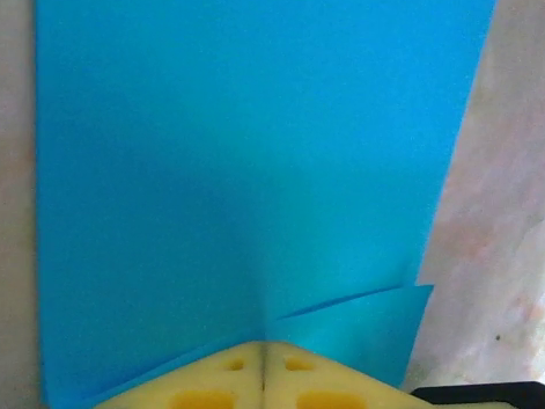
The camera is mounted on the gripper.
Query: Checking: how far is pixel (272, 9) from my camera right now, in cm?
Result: 6.7
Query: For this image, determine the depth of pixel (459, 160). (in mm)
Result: 128
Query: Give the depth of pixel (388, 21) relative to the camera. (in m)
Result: 0.085
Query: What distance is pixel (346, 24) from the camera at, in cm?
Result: 7.8
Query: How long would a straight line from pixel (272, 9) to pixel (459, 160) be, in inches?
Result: 3.2
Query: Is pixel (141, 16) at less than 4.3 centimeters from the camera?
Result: no
